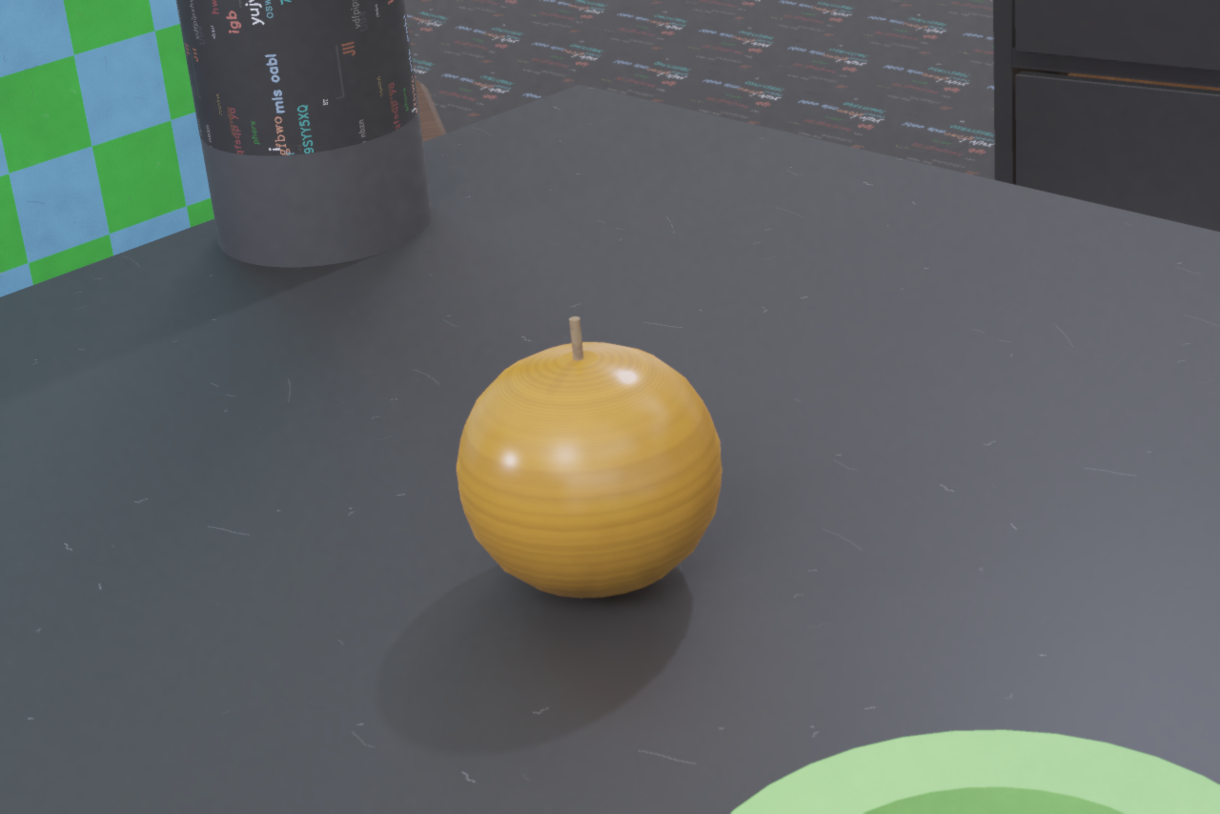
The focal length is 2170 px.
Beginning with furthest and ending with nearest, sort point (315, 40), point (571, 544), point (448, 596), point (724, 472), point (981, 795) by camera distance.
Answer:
1. point (315, 40)
2. point (724, 472)
3. point (448, 596)
4. point (571, 544)
5. point (981, 795)

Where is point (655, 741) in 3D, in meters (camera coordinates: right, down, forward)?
(0.010, 0.072, 0.467)

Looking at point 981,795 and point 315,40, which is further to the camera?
point 315,40

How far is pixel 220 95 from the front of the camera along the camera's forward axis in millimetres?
720

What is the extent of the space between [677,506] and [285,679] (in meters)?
0.099

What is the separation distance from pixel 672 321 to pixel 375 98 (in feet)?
0.445

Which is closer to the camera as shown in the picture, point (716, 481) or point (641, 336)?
point (716, 481)

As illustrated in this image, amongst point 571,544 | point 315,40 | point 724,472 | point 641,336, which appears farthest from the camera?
point 315,40

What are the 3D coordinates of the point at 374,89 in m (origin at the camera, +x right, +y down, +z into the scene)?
(-0.078, -0.106, 0.723)

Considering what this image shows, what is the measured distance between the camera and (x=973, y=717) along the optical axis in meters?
0.465

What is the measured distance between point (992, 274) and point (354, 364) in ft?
0.659

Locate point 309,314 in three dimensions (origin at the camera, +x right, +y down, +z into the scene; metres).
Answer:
(-0.097, -0.030, 0.700)

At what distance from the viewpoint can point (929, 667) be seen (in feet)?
1.586

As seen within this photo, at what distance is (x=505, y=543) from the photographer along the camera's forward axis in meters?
0.502

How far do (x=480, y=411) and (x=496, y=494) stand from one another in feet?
0.073

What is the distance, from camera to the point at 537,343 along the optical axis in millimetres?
663

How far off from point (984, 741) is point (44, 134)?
30.39 inches

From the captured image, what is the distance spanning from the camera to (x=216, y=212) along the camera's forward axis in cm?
75.2

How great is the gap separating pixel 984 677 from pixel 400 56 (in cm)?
34.6

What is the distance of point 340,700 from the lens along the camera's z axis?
49.2 centimetres

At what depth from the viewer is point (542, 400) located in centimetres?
49.7

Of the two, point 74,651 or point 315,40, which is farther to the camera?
point 315,40

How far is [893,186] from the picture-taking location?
760 mm
